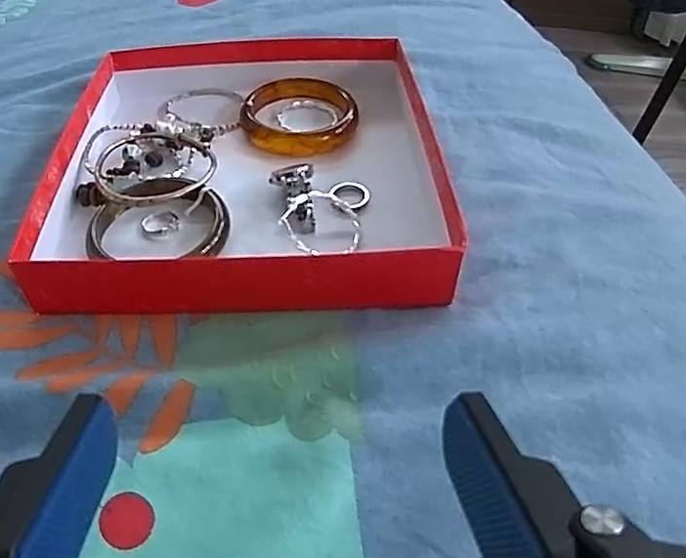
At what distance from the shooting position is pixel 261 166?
343 millimetres

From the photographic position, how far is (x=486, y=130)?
371 mm

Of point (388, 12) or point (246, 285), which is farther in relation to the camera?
point (388, 12)

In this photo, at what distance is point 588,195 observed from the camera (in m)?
0.337

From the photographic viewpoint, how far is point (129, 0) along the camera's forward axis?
50.5 centimetres

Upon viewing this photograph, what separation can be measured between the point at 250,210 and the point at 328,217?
4.2cm

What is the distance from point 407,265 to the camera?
0.821 ft

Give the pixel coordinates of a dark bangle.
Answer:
[160,226]

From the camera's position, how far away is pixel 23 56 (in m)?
0.422

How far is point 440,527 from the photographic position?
203mm

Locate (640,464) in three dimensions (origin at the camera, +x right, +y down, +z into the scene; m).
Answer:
(0.124, 0.077, 0.218)

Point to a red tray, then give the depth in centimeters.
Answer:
[235, 281], 25.0 centimeters

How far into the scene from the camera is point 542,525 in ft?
0.254

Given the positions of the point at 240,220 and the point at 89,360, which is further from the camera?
the point at 240,220

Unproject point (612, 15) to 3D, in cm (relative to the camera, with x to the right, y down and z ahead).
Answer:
(88.3, -81.9, 165.2)

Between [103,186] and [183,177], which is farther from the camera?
[183,177]

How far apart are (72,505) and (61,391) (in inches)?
6.40

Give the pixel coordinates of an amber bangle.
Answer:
(298, 113)

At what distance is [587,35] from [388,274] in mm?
1769

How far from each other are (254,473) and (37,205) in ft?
0.552
